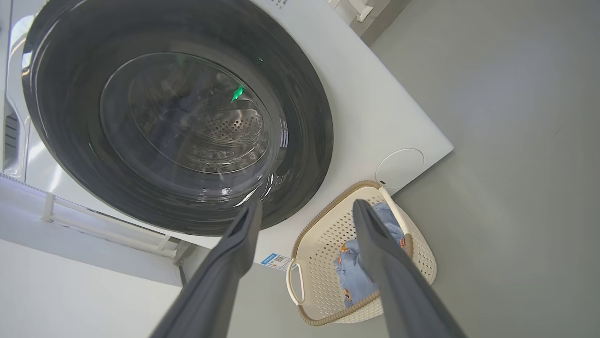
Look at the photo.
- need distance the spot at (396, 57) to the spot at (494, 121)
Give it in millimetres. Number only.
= 497
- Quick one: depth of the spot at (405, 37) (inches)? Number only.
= 34
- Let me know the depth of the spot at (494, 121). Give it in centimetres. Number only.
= 46
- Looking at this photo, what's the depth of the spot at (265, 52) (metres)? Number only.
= 0.31
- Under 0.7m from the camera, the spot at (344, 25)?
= yep
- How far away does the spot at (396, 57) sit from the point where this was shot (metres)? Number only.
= 0.84
